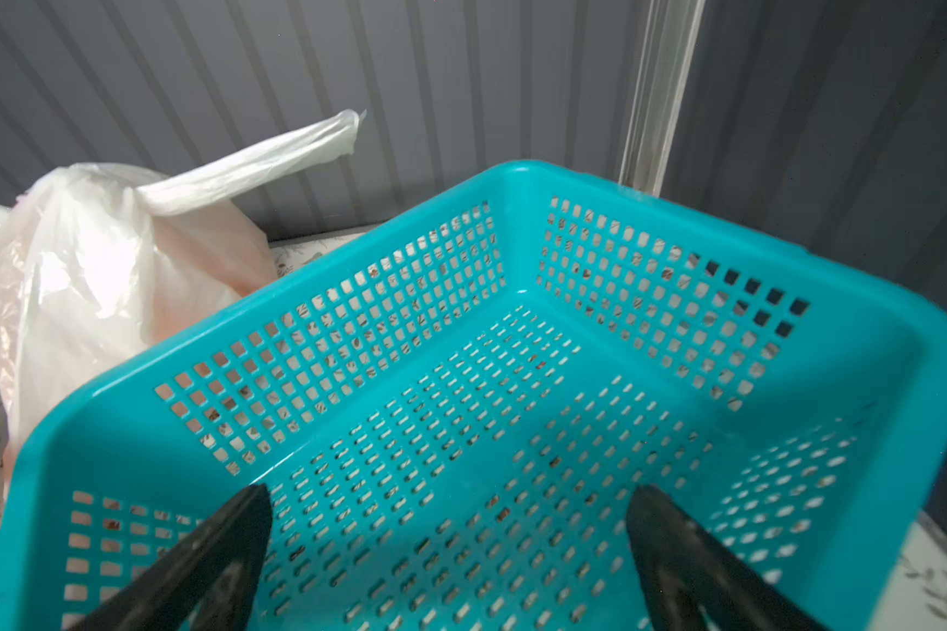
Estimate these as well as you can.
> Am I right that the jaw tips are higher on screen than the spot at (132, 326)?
no
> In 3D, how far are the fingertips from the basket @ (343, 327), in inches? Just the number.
6.9
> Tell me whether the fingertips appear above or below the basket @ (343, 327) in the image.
below
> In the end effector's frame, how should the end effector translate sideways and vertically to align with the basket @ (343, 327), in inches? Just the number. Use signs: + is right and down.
[-3.0, 1.6]
